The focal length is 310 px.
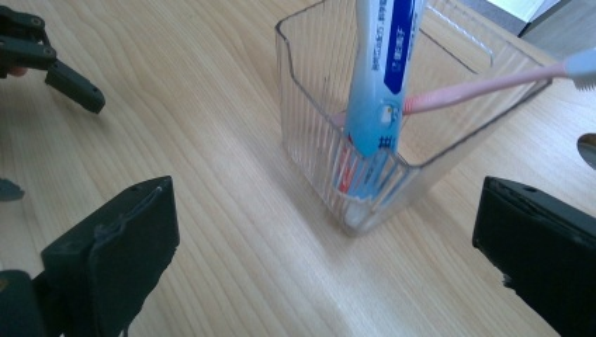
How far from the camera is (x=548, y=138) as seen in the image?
27.3cm

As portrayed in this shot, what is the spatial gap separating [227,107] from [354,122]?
5.33 inches

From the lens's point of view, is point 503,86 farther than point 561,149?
No

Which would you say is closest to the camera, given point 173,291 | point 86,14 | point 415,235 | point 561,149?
point 173,291

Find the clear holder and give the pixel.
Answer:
(352,149)

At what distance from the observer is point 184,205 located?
22.1 cm

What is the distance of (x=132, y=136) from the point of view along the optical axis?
0.249 metres

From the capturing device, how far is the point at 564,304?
6.4 centimetres

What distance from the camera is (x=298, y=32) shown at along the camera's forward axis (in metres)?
0.176

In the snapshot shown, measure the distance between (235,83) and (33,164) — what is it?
0.564 ft

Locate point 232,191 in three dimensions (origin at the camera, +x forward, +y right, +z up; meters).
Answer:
(0.228, -0.048, -0.018)

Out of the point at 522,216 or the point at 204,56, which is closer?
the point at 522,216

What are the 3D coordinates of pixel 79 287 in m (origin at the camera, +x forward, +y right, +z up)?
(0.054, -0.039, -0.021)

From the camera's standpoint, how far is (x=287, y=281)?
198 millimetres

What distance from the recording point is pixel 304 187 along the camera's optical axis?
0.766 feet

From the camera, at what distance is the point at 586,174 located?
254 mm

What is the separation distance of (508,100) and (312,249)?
148mm

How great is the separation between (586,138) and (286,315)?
315 mm
